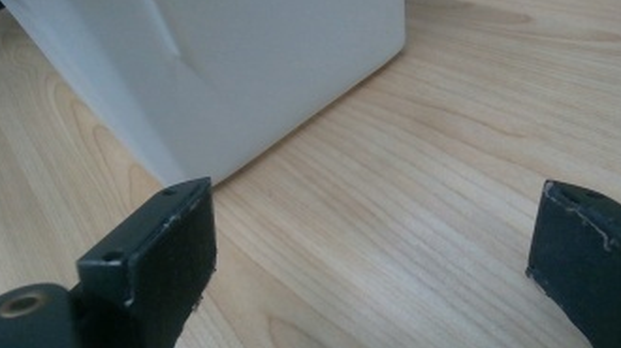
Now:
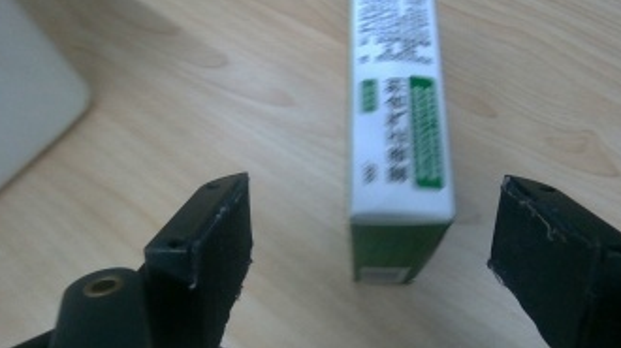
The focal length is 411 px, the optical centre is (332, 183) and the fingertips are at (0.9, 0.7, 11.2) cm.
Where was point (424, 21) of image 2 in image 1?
out of view
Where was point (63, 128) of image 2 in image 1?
[380, 64]
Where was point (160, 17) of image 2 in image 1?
out of view
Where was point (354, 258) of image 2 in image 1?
out of view
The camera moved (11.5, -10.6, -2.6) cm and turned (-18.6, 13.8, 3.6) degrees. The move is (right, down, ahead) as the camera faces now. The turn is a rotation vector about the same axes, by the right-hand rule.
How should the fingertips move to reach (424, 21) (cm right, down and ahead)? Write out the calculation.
In image 1: out of view, so can't triangulate
Estimated depth ≈ 13.0 cm
Right of the camera = (x - centre x) * depth / focal length = (424 - 332) * 13.0 / 411 = 2.9 cm
Down from the camera = (y - centre y) * depth / focal length = (21 - 183) * 13.0 / 411 = -5.1 cm
From the fingertips = (right, down, depth) - fingertips = (2.9, -5.1, 13.0) - (0.9, 0.7, 11.2) = (2.0, -5.8, 1.8) cm
Between the fingers? no
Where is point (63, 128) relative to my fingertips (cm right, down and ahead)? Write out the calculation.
In image 1: (380, 64)
Lens distortion: small
Corrected for the turn = (380, 64) rotated by (18.6, -13.8, -3.6) degrees = (266, -103)
Disparity in y = -103 - 128 = -231 px
Pixels from centre = -103 - 183 = -286 px
Depth = (focal length * move down - pixels from centre * move ahead) / disparity = (411 * (-10.6) - (-286) * (-2.6)) / (-231) = (-4356.6 - 743.6) / (-231) = -5100.2 / (-231) = 22.1 cm
Right of the camera = (x - centre x) * depth / focal length = (63 - 332) * 22.1 / 411 = -14.5 cm
Down from the camera = (y - centre y) * depth / focal length = (128 - 183) * 22.1 / 411 = -3.0 cm
From the fingertips = (right, down, depth) - fingertips = (-14.5, -3.0, 22.1) - (0.9, 0.7, 11.2) = (-15.4, -3.7, 10.9) cm
Between the fingers? no
